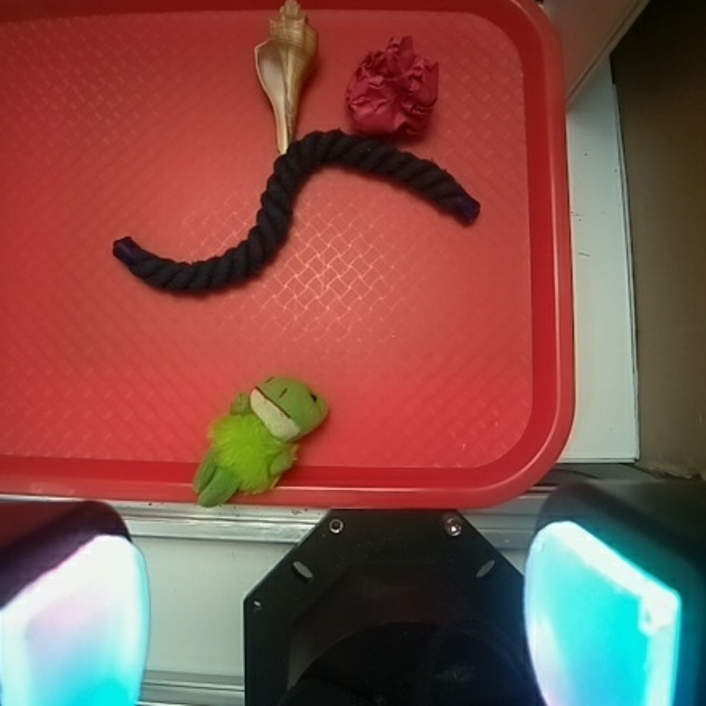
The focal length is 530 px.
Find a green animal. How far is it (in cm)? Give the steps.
Location: (255, 447)
Edges: (204, 505), (302, 383)
Apparent span = √((302 - 204)² + (505 - 383)²) = 156 px
Real span ≈ 7.5 cm
Distance = focal length · real span / apparent span = 530 · 7.5 / 156 = 25.5 cm
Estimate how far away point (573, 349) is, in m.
0.268
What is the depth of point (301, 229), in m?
0.288
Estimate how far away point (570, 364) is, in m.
0.267
